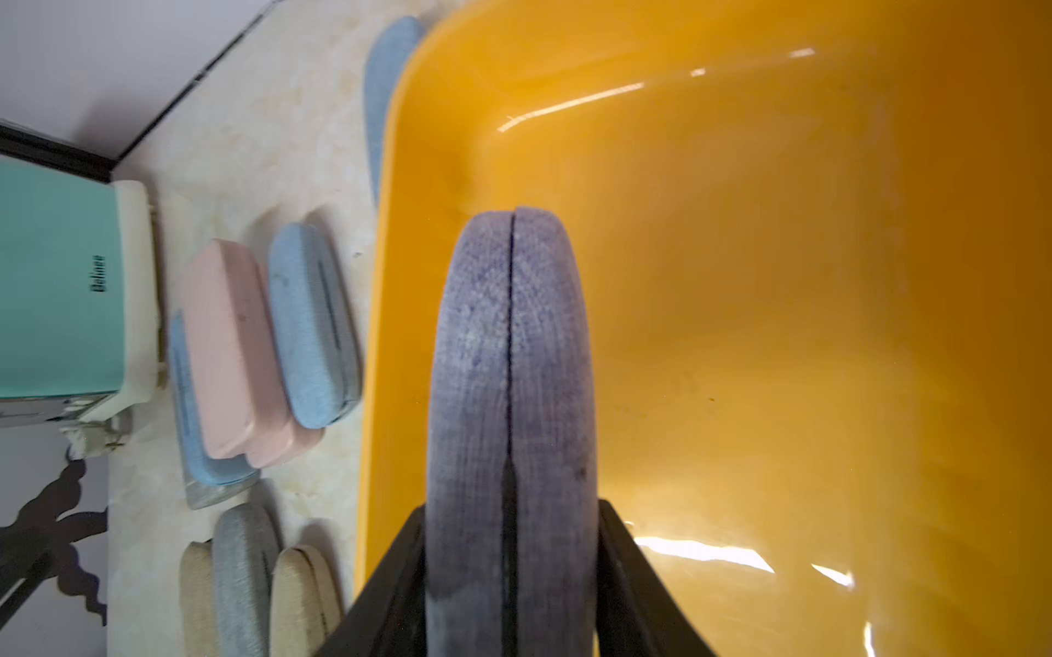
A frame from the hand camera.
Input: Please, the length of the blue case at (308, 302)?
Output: About 15.5 centimetres.
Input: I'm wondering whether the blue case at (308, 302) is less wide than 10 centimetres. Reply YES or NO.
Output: YES.
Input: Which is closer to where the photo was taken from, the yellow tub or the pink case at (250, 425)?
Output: The yellow tub.
